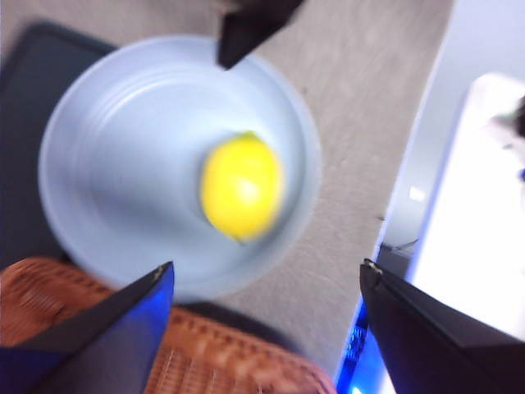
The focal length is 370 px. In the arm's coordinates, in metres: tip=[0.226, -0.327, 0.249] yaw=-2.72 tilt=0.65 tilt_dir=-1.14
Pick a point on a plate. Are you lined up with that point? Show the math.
Plate: at (144, 85)
Where the gripper would land if lowered vertically: (271, 297)
Error right in the image ≈ -0.102 m
Error up in the image ≈ 0.163 m
Image right, in the arm's axes = (cos(yaw), sin(yaw)) = (cos(-2.72), sin(-2.72)) = (-0.912, -0.409)
Image up, in the arm's axes = (-sin(yaw), cos(yaw)) = (0.409, -0.912)
Move = error right * image right + error up * image up = -0.102 * (-0.912, -0.409) + 0.163 * (0.409, -0.912) = (0.160, -0.107) m
Target = tip + move = (0.226, -0.327) + (0.160, -0.107) = (0.386, -0.434) m
Length of the move = sqrt(0.160^2 + (-0.107)^2) = 0.192 m
Lined up (within 0.02 m)? 0.192 >= 0.02, so no
